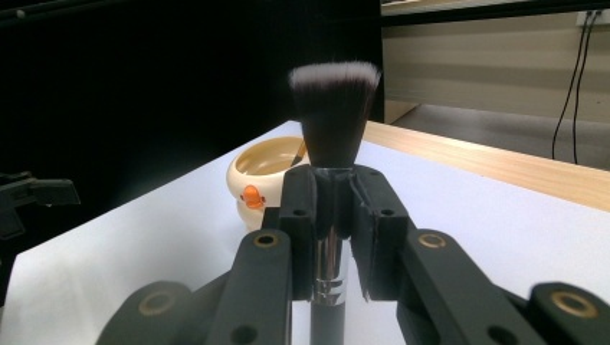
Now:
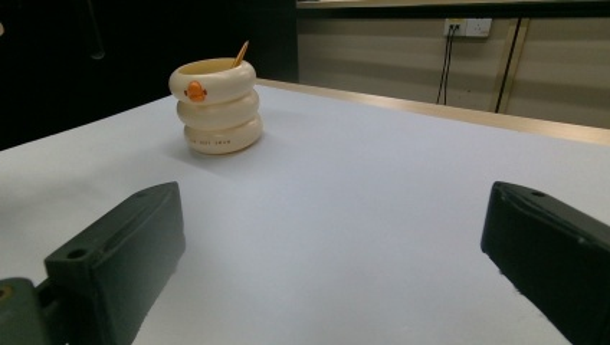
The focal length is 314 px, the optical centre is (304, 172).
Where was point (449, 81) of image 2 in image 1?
[583, 82]
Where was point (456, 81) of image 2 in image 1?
[594, 82]
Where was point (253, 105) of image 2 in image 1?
hidden
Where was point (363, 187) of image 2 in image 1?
out of view
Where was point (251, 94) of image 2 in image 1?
hidden
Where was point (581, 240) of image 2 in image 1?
on the gripper
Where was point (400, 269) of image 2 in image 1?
out of view
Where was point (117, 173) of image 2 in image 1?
[177, 272]
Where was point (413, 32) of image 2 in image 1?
[531, 25]
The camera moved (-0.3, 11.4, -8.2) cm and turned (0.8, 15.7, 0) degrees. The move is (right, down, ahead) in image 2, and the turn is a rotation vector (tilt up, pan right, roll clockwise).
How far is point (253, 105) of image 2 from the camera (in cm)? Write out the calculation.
Match in image 1: hidden, so can't triangulate
Depth by eye: about 38.2 cm
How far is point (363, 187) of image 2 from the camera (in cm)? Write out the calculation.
Match in image 1: out of view, so can't triangulate
Depth by eye: about 30.7 cm
